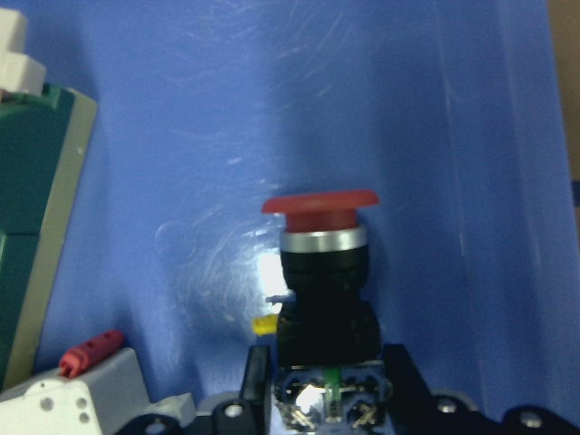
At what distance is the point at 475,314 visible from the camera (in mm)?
153

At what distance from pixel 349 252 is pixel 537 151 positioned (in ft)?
0.280

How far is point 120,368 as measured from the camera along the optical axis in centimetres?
14.5

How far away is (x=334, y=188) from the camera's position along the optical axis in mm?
157

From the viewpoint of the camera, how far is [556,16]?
154 millimetres

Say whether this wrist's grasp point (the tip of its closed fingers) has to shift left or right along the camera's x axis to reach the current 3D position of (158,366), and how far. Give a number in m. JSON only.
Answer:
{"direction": "left", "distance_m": 0.063}

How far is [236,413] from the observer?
0.362 ft

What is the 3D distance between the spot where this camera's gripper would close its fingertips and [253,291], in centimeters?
4.1

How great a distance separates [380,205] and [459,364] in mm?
65

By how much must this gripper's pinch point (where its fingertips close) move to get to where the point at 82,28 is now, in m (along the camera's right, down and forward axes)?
(-0.093, -0.131, 0.000)

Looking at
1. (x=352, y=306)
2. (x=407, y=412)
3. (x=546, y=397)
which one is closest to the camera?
(x=407, y=412)

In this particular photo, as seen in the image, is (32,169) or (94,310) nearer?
(32,169)

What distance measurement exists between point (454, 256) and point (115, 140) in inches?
5.29

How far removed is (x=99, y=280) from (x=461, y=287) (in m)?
0.136

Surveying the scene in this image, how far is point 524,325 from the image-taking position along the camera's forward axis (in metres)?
0.153

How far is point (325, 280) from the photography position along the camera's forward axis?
0.414 feet

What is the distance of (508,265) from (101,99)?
16.5cm

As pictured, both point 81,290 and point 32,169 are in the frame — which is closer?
point 32,169

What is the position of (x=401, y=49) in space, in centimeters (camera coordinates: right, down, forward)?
(4.0, -6.2, 15.6)

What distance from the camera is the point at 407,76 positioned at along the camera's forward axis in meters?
0.156

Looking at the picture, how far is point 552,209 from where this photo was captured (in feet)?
0.501

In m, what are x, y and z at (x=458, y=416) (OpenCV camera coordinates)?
(0.042, 0.051, 0.107)

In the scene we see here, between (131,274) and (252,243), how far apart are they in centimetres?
4.8

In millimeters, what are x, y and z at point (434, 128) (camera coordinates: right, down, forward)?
(52, -33, 155)

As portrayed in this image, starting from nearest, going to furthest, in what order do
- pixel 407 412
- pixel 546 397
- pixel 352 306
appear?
pixel 407 412 < pixel 352 306 < pixel 546 397

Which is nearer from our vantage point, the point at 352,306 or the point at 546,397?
the point at 352,306
